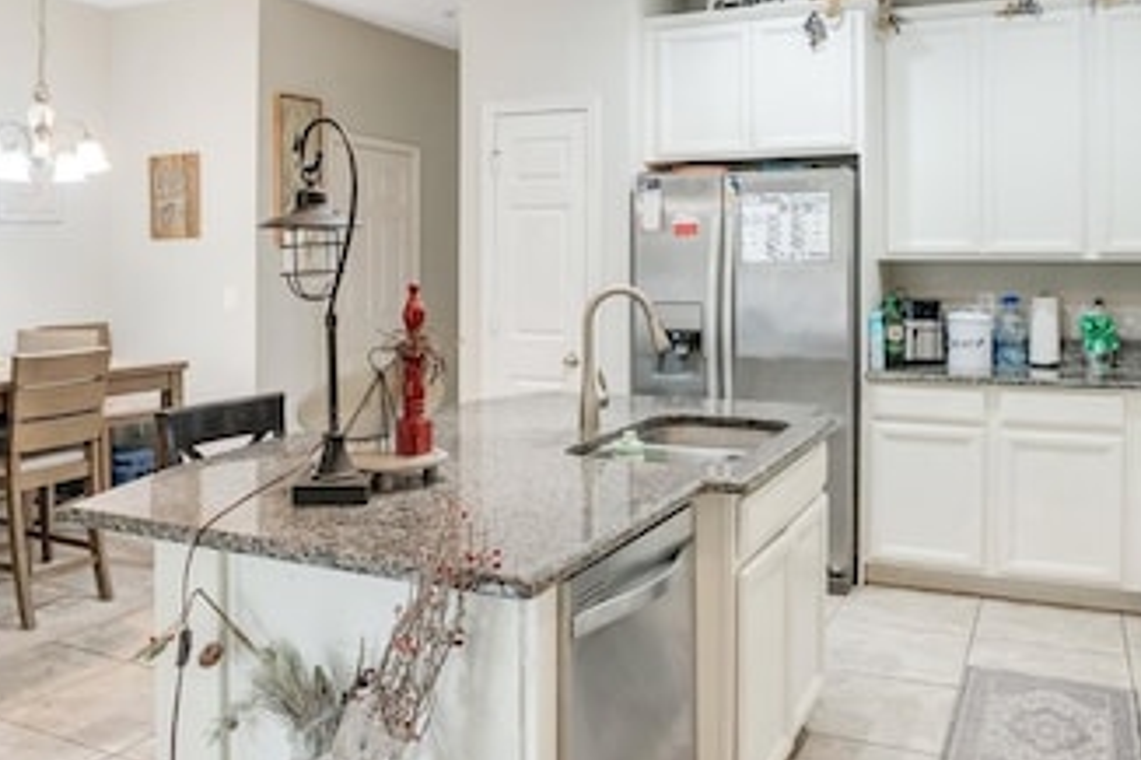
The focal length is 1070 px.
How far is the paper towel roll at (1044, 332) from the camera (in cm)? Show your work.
Edges: (1045, 295), (1045, 368)
True size ≈ 29.8 cm
Size in pixels = 368 - 295 = 73 px
Depth = focal length × true size / size in pixels = 1070 × 29.8 / 73 = 436.8 cm
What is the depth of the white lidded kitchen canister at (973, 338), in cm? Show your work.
Edges: (970, 307), (970, 378)
True size ≈ 29.1 cm
Size in pixels = 378 - 307 = 71 px
Depth = focal length × true size / size in pixels = 1070 × 29.1 / 71 = 438.5 cm
